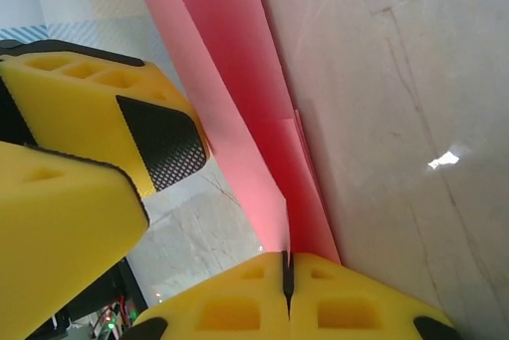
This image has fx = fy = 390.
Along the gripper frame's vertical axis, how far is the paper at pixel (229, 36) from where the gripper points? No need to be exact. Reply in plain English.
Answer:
Estimate: 51 millimetres up.
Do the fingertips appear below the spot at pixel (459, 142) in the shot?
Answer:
Yes.
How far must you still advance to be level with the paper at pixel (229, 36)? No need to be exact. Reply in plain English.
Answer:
22 millimetres ahead.
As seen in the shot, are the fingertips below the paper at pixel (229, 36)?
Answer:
Yes.
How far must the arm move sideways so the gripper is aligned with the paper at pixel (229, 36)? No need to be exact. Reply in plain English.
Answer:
Something like 14 millimetres left.
